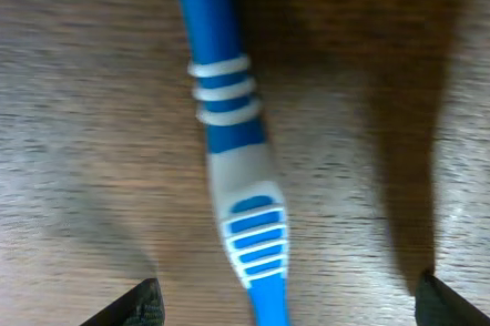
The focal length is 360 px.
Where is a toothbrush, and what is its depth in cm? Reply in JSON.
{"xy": [246, 195], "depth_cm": 6.2}
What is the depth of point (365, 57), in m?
0.061
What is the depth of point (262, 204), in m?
0.064
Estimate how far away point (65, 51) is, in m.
0.062
